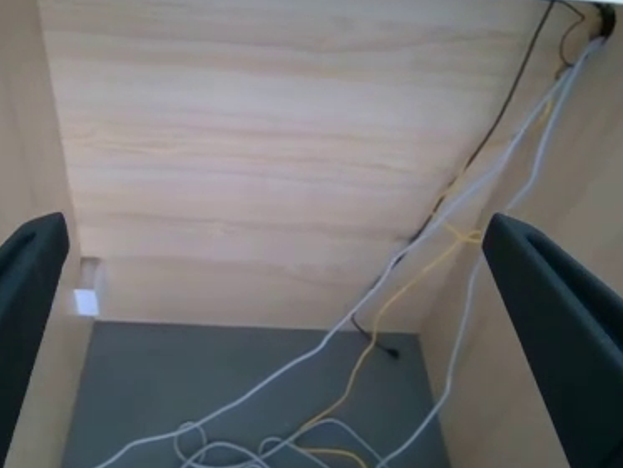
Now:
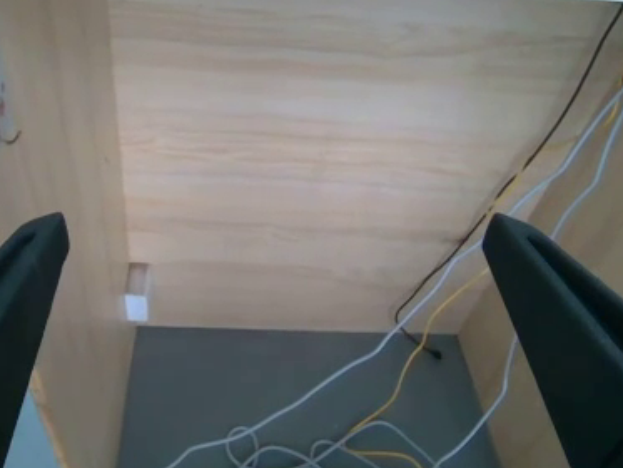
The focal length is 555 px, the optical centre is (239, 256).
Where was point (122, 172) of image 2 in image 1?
[65, 166]
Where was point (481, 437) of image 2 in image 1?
[429, 435]
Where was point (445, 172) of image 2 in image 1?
[389, 169]
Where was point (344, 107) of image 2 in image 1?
[282, 103]
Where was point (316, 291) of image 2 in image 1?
[270, 288]
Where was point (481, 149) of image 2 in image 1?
[424, 146]
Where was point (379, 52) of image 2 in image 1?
[313, 47]
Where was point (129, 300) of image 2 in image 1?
[79, 294]
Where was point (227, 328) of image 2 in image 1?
[184, 324]
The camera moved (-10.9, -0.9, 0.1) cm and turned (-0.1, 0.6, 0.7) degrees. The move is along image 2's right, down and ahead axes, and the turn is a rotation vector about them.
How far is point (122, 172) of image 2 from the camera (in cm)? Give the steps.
Match in image 1: (65, 166)
Lens distortion: small
Without the rotation = (65, 166) rotated by (0.1, -0.6, -0.7) degrees = (57, 167)
Parallax in x = 57 - 122 = -65 px
Pixels from centre = 57 - 239 = -182 px
Depth = (focal length × move right - pixels from centre × move ahead) / parallax = (555 × (-10.9) - (-182) × 0.1) / (-65) = (-6049.5 - (-18.2)) / (-65) = -6031.3 / (-65) = 92.8 cm
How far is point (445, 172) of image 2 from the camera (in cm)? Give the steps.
Match in image 1: (389, 169)
Lens distortion: small
Without the rotation = (389, 169) rotated by (0.1, -0.6, -0.7) degrees = (382, 166)
Parallax in x = 382 - 445 = -63 px
Pixels from centre = 382 - 239 = 143 px
Depth = (focal length × move right - pixels from centre × move ahead) / parallax = (555 × (-10.9) - 143 × 0.1) / (-63) = (-6049.5 - 14.3) / (-63) = -6063.8 / (-63) = 96.3 cm
